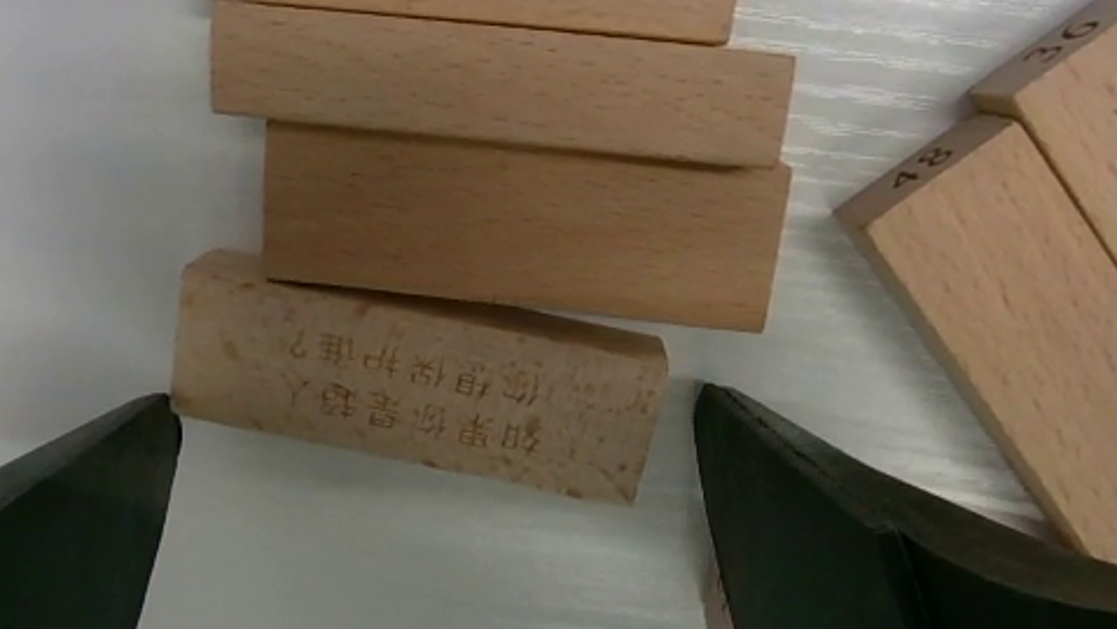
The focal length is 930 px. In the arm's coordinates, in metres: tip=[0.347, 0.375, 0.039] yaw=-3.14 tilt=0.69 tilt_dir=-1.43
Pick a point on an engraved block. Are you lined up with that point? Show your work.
Engraved block: pixel (419, 379)
Where the gripper would land if it went straight down: (435, 416)
Gap right in the image ≈ -0.001 m
Gap up in the image ≈ 0.008 m
Image right, in the arm's axes = (cos(yaw), sin(yaw)) = (cos(-3.14), sin(-3.14)) = (-1.000, -0.002)
Image up, in the arm's axes = (-sin(yaw), cos(yaw)) = (0.002, -1.000)
Move = gap right × image right + gap up × image up = -0.001 × (-1.000, -0.002) + 0.008 × (0.002, -1.000) = (0.001, -0.008) m
Goal = tip + move = (0.347, 0.375) + (0.001, -0.008) = (0.348, 0.367) m
Length of the move = √(0.001² + (-0.008)²) = 0.008 m
Lined up (within 0.02 m)? 0.008 < 0.02, so yes
